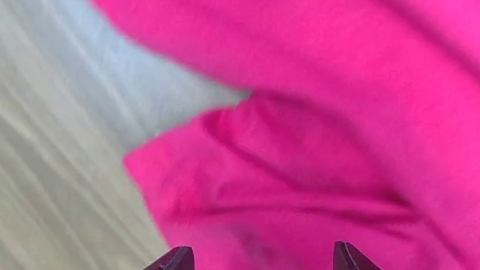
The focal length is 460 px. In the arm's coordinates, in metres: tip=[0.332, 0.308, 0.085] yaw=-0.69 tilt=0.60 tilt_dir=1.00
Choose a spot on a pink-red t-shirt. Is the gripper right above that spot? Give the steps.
Pink-red t-shirt: pixel (264, 215)
Spot straight below the gripper: (274, 214)
Offset right in the picture ≈ -0.004 m
Offset up in the picture ≈ -0.001 m
Picture right, in the arm's axes = (cos(yaw), sin(yaw)) = (cos(-0.69), sin(-0.69)) = (0.771, -0.637)
Picture up, in the arm's axes = (-sin(yaw), cos(yaw)) = (0.637, 0.771)
Move = offset right × picture right + offset up × picture up = -0.004 × (0.771, -0.637) + (-0.001) × (0.637, 0.771) = (-0.004, 0.002) m
New position = tip + move = (0.332, 0.308) + (-0.004, 0.002) = (0.328, 0.310) m
Length of the move = √((-0.004)² + 0.002²) = 0.004 m
Lined up (within 0.02 m)? 0.004 < 0.02, so yes
